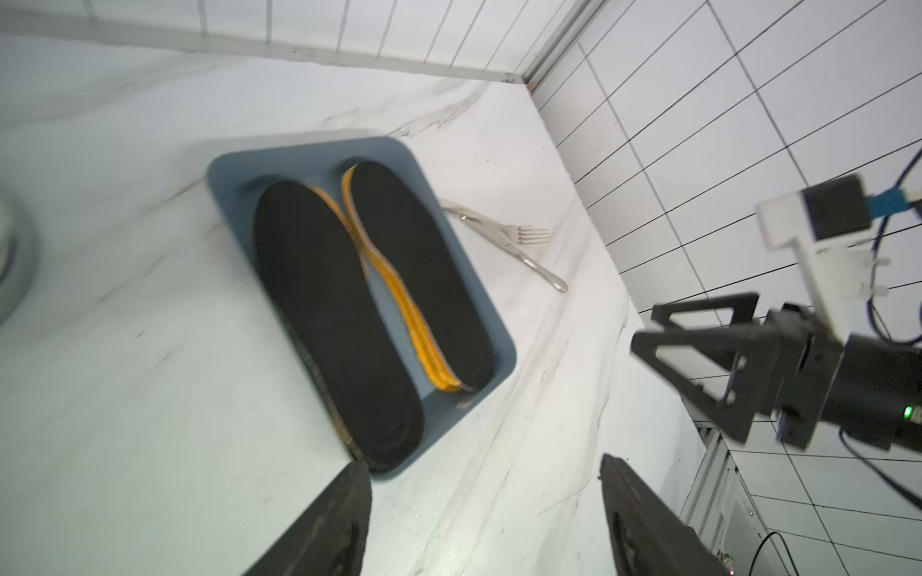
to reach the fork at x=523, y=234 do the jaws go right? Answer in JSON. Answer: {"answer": true}
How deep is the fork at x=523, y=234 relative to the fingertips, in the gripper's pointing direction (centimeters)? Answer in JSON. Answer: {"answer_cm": 38.9}
